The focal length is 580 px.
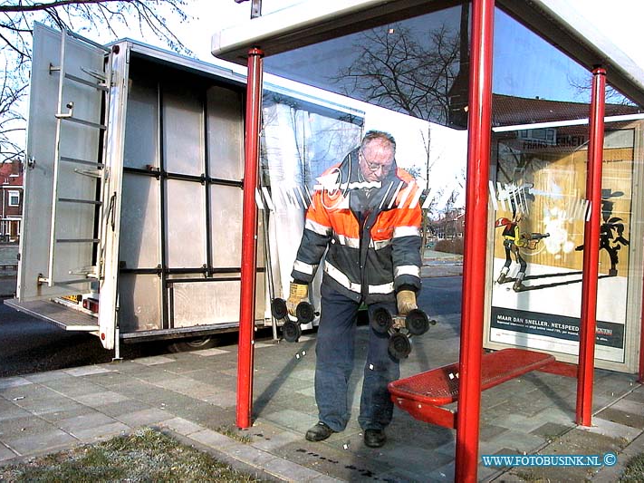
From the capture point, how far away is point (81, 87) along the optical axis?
614cm

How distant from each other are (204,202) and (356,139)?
3.59 meters

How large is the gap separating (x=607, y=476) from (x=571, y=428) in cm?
93

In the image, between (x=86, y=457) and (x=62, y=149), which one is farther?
(x=62, y=149)

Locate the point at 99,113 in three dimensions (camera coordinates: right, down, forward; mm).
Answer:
(-2421, -1388, 6366)

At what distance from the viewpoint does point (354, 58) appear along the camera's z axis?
13.7ft

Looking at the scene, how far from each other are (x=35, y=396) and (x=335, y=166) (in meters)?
3.33

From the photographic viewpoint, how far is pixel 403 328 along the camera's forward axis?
12.6 ft

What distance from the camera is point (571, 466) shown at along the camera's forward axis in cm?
378

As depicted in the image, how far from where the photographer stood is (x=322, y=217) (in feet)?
14.0

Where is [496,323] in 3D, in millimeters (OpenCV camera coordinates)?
(2082, 971, 6851)

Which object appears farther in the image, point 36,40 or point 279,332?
point 279,332

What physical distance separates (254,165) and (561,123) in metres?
3.45

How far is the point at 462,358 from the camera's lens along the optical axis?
3167mm

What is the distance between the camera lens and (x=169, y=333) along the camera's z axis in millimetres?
6751

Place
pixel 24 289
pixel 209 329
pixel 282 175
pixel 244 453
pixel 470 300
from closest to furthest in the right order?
pixel 470 300 → pixel 244 453 → pixel 282 175 → pixel 24 289 → pixel 209 329

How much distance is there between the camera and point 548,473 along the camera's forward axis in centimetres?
365

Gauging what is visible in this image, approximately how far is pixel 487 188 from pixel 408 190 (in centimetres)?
93

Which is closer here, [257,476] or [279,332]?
[257,476]

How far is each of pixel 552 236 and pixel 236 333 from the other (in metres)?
4.35

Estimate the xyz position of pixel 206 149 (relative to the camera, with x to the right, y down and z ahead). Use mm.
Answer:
(-1499, -1205, 7600)

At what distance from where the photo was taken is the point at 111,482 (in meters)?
3.32

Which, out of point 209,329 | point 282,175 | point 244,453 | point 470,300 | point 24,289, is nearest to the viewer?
point 470,300
